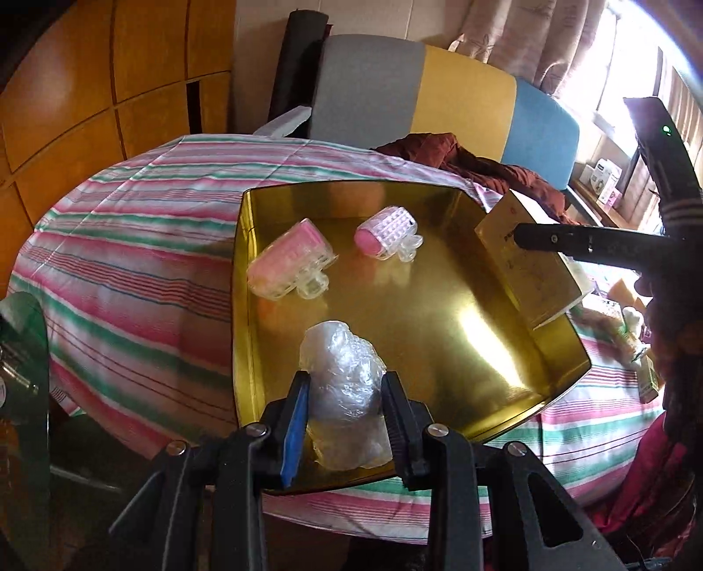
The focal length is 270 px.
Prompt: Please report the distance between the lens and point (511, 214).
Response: 6.7 inches

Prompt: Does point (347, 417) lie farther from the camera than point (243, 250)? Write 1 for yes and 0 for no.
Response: 0

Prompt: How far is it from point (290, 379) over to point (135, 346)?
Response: 5.8 inches

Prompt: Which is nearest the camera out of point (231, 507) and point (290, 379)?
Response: point (231, 507)

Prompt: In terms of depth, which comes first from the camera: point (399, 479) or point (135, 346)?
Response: point (399, 479)

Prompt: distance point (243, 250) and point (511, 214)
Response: 9.0 inches

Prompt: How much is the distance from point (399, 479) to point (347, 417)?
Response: 3.6 inches

